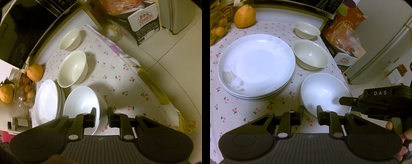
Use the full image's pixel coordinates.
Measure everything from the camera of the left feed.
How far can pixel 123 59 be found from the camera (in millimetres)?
218

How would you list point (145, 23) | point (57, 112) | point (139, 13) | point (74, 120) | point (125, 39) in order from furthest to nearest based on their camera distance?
point (125, 39), point (145, 23), point (139, 13), point (57, 112), point (74, 120)

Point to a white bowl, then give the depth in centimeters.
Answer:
[82, 107], 20.2 centimeters

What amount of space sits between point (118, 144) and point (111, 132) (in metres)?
0.14

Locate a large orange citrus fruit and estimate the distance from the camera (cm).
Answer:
[34,72], 37.7 cm

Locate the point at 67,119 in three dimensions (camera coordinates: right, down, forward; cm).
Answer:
(-3.2, 3.1, 8.1)

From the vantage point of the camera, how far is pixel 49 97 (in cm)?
30.9

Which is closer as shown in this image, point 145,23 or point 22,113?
point 22,113

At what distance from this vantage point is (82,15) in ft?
1.21

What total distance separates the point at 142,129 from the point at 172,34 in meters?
0.72

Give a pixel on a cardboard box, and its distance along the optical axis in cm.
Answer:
(145, 21), 40.3 cm

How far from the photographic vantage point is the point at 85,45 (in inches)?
12.25

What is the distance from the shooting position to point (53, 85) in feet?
0.96

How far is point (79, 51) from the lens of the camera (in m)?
0.25

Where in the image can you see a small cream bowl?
(70, 40)

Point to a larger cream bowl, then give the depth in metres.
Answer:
(73,69), 0.295 metres

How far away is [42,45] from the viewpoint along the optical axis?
38.8cm

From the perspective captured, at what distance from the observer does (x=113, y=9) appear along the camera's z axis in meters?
0.39

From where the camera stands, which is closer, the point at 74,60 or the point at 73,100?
the point at 73,100

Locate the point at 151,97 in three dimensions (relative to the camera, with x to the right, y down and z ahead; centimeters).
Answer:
(9.6, 2.0, 16.3)

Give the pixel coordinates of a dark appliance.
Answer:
(25, 25)

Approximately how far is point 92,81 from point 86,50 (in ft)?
0.42

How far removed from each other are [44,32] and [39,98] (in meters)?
0.29
